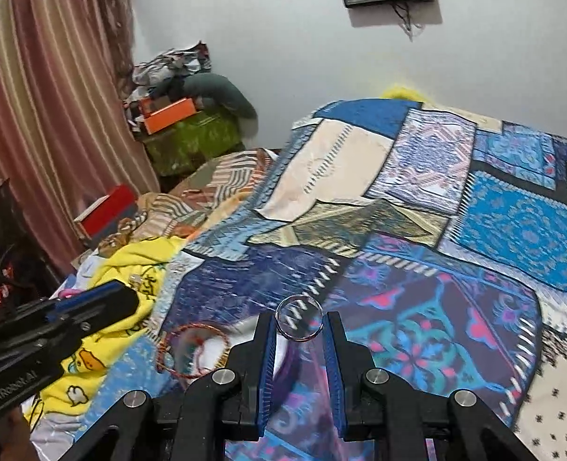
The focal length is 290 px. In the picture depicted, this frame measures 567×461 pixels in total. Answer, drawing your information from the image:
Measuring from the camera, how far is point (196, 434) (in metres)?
0.053

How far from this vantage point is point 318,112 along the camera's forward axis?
0.662m

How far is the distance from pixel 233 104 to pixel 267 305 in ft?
5.003

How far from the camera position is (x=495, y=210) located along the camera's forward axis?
0.395 meters

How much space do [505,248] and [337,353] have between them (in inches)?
14.27

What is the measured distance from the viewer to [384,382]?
70 millimetres

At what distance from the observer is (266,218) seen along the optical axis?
0.501 meters

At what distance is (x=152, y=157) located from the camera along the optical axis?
5.406ft

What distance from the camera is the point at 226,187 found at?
3.233 ft

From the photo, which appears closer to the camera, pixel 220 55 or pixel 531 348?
pixel 531 348

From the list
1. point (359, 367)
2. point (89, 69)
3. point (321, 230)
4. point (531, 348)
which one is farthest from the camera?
point (89, 69)

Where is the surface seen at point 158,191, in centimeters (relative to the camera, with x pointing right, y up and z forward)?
(-81.2, 26.4, 176.3)

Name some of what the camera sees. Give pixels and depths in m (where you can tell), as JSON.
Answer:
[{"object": "red thread bracelet", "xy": [191, 350]}, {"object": "white tray", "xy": [238, 339]}, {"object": "curtain", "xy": [22, 118]}, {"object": "red box", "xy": [109, 214], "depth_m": 1.069}, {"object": "silver ring", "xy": [299, 318]}]

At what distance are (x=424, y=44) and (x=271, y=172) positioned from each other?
101.4 centimetres

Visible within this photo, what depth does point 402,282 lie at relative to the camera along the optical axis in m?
0.245

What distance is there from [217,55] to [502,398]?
1.898 meters

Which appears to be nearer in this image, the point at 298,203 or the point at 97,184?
the point at 298,203

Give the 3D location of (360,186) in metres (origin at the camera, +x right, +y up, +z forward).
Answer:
(0.140, 0.082, 0.515)
